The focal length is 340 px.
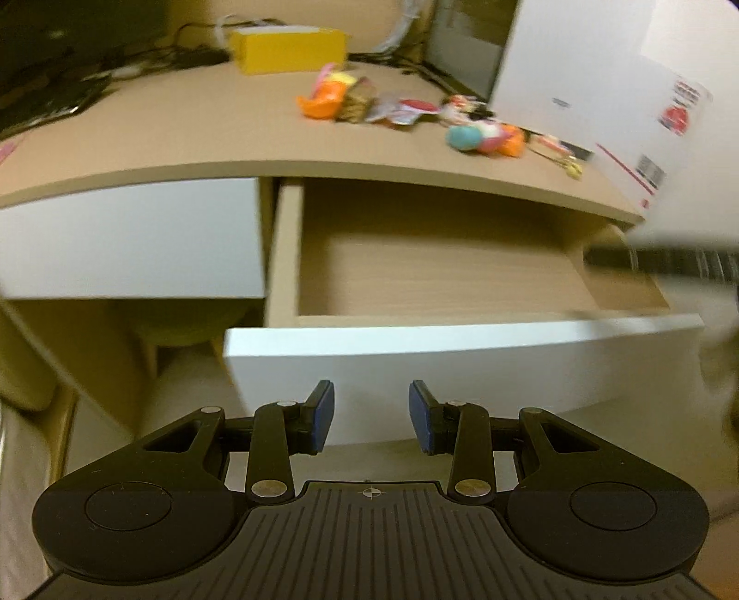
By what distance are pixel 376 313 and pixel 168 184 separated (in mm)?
232

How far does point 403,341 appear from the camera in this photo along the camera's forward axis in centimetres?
17.8

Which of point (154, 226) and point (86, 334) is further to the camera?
point (86, 334)

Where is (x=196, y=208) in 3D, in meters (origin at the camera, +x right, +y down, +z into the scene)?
(-0.161, -0.089, 0.277)

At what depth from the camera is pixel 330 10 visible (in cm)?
53.8

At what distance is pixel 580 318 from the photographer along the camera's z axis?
20.8 centimetres

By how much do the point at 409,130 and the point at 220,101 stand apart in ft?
0.800

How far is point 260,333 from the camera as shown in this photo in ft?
0.559

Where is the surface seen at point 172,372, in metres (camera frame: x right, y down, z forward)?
(-0.602, 0.200, 0.899)

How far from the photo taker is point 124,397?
2.326 feet

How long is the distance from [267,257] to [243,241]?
3.2 cm

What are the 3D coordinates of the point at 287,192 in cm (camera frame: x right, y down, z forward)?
(-7.3, -9.7, 28.0)

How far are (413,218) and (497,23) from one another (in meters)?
0.303

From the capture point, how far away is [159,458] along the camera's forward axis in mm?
62

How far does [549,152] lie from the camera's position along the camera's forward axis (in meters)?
0.379

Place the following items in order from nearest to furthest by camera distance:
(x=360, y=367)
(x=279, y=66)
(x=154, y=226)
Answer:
(x=360, y=367) < (x=154, y=226) < (x=279, y=66)

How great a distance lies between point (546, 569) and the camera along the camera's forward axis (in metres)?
0.036

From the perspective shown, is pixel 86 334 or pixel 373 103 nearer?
pixel 373 103

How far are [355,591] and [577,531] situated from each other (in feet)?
0.126

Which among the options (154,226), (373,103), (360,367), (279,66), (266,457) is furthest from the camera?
(279,66)

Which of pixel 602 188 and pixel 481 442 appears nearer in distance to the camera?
pixel 481 442

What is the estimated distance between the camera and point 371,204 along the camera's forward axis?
1.484 ft

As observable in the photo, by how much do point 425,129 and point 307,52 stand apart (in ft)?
1.044
